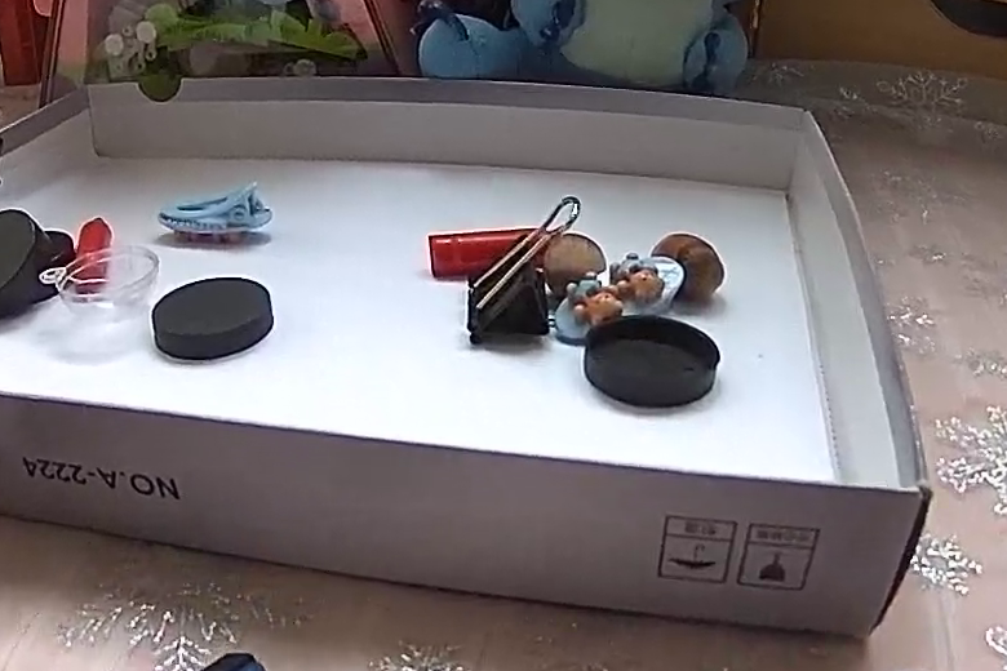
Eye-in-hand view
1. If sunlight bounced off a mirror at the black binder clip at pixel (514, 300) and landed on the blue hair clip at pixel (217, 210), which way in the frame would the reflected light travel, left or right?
Left.
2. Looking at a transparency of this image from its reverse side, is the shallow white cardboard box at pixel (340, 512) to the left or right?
Right.
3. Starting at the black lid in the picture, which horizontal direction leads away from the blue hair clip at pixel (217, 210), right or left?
Right.
